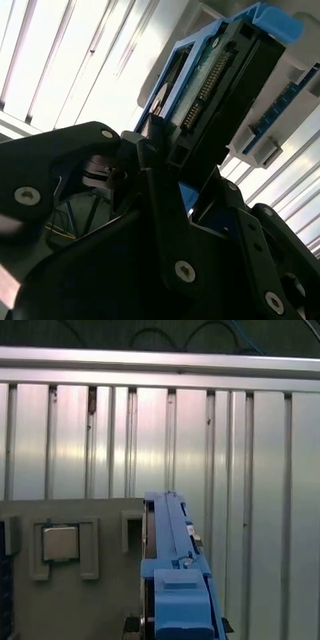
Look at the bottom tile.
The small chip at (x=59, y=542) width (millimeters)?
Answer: 33
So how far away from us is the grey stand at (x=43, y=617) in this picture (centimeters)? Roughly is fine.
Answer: 35
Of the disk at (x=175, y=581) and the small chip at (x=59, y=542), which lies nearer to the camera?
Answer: disk
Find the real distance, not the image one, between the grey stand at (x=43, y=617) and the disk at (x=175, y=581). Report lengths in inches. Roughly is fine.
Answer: 11
